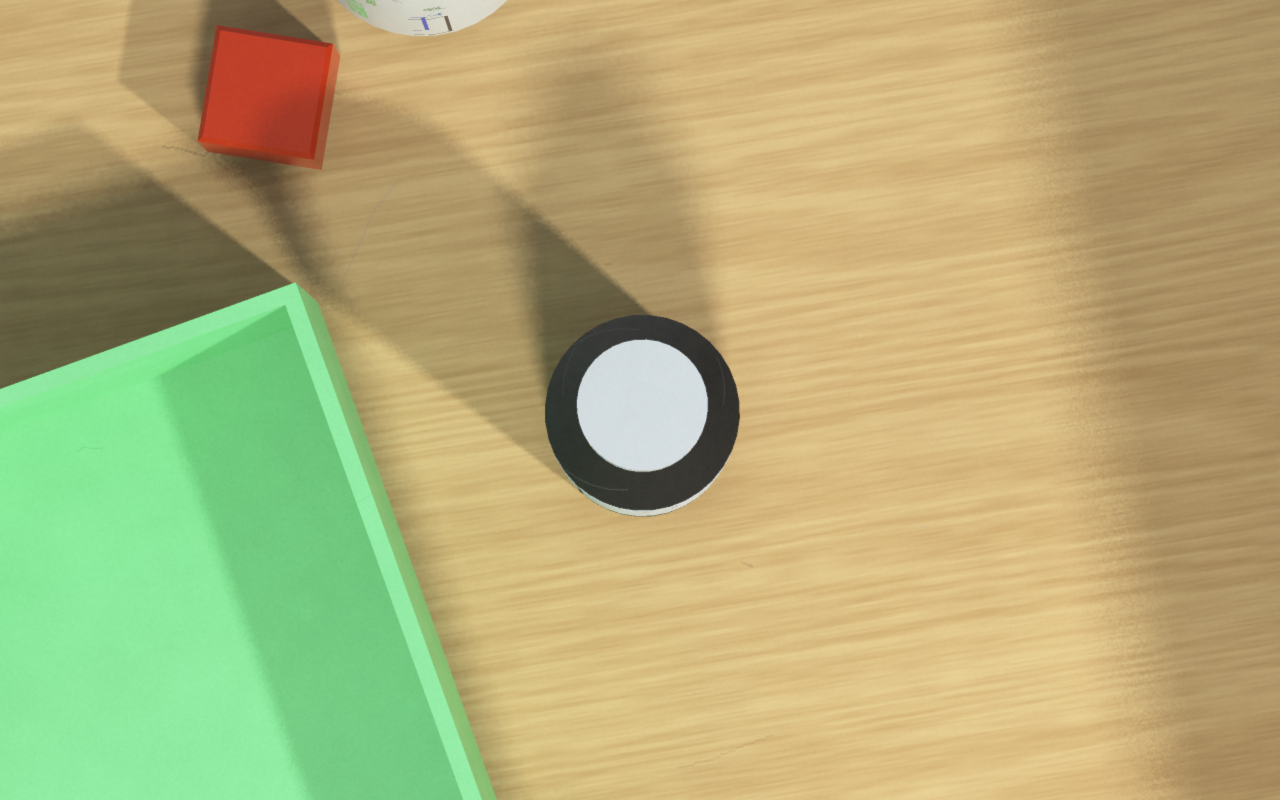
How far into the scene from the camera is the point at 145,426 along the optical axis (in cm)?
116.5

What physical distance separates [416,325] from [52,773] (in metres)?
0.15

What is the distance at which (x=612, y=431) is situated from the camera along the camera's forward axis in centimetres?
103.4

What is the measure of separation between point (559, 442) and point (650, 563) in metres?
0.10

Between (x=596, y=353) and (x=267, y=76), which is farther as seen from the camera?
(x=267, y=76)

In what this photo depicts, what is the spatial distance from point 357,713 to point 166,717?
49 millimetres

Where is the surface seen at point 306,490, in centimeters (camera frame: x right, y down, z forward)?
(-8.6, 2.3, 116.4)

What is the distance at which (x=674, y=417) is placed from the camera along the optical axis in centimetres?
103.4

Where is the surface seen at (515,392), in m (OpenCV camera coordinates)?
(-0.032, -0.002, 1.168)

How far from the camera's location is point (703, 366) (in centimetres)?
106.1

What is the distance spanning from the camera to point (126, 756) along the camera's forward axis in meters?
1.16

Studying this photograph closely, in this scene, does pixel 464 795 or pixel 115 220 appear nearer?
pixel 464 795

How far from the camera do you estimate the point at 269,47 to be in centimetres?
114.2

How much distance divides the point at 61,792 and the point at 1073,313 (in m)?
0.29

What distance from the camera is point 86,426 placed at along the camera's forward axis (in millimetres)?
1165

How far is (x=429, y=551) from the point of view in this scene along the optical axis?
45.92 inches
